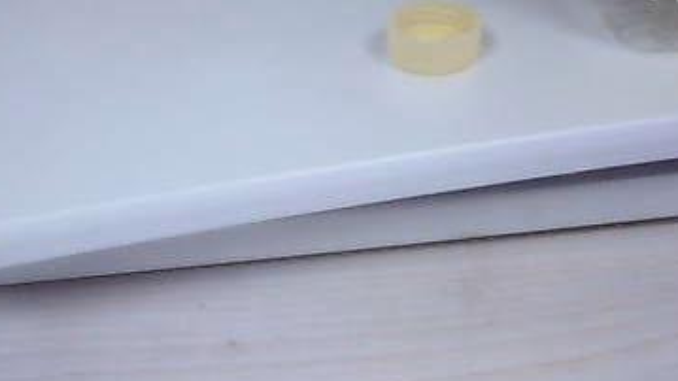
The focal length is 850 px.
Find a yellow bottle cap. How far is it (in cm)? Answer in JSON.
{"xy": [437, 36], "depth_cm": 30.0}
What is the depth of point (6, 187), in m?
0.262
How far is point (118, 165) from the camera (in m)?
0.269
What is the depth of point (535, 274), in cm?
30.6
